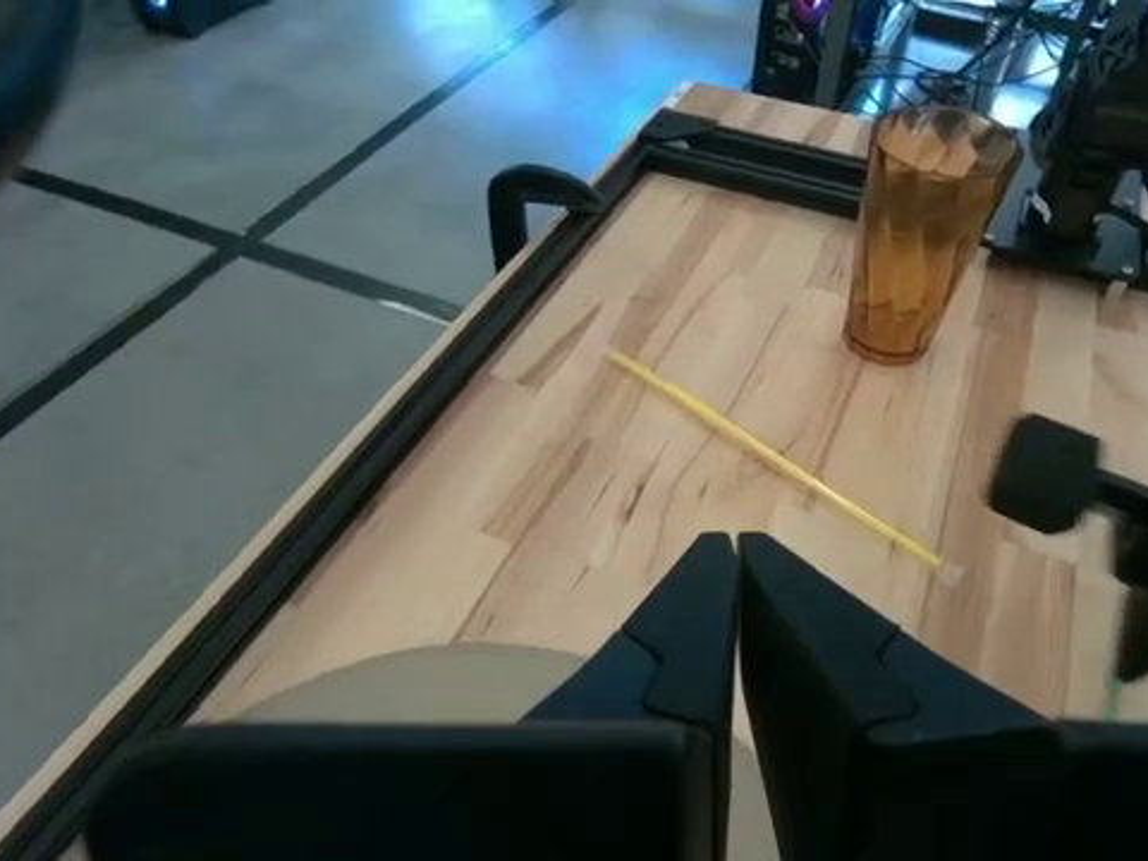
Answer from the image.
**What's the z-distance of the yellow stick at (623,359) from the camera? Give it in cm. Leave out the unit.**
55.3

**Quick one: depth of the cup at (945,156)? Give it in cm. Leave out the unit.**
44.5

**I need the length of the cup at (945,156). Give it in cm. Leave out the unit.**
17.0

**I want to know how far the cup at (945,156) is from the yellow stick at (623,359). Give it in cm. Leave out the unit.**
24.5

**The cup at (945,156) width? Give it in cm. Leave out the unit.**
7.5

